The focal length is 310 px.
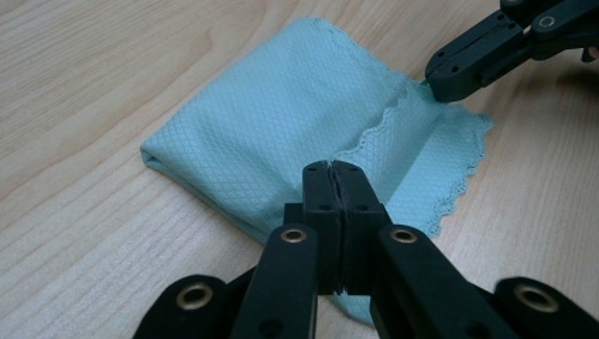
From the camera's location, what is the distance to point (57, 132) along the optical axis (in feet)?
0.453

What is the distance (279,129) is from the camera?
135mm

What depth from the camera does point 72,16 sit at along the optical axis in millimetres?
177

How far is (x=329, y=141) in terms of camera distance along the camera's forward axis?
0.140m

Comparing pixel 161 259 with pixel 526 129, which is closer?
pixel 161 259

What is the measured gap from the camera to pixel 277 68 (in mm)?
163

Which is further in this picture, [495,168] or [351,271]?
[495,168]

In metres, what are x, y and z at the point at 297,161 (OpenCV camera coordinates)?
(-0.001, -0.003, 0.126)

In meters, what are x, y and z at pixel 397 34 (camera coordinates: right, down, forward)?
(0.066, -0.092, 0.207)

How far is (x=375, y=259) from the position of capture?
0.072 metres

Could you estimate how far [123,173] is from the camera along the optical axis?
0.435ft

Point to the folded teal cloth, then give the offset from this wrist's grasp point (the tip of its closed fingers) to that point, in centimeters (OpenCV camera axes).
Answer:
(283,127), offset (-1.7, -2.6, 2.4)

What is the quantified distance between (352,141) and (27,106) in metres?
0.153

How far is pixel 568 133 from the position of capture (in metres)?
0.180

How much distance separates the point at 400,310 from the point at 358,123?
0.338 ft

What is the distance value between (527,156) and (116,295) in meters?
0.205

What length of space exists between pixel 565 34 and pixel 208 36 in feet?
0.574

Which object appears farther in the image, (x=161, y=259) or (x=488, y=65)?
(x=488, y=65)
